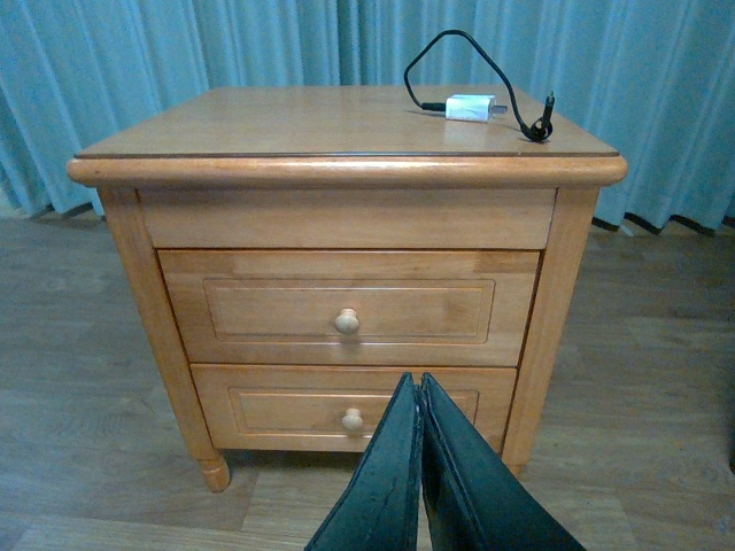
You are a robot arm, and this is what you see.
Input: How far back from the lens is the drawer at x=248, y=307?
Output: Approximately 47.0 centimetres.
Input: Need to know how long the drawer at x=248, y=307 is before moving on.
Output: Probably 36.3 centimetres.
